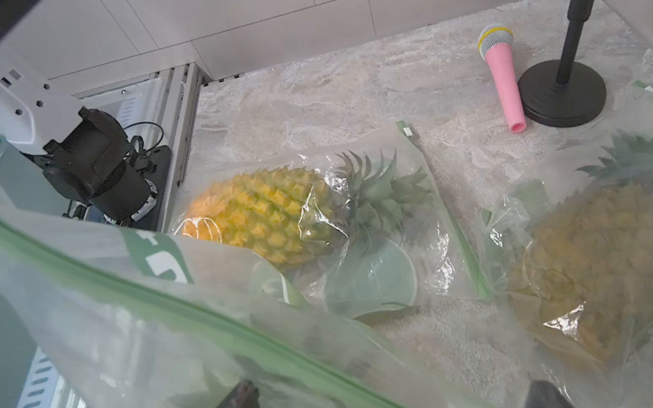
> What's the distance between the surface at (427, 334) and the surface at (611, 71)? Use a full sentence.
The Euclidean distance from the surface at (427, 334) to the surface at (611, 71) measures 44.0 cm.
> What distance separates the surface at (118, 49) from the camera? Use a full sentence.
Looking through the camera, the surface at (118, 49) is about 76.7 cm away.
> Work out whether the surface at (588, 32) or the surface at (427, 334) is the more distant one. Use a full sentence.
Seen from the camera, of the surface at (588, 32) and the surface at (427, 334) the further one is the surface at (588, 32).
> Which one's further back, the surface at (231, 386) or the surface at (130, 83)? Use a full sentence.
Out of the surface at (231, 386) and the surface at (130, 83), the one further from the camera is the surface at (130, 83).
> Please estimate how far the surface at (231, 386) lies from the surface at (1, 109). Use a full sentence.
A straight line from the surface at (231, 386) to the surface at (1, 109) would be 46.7 cm long.
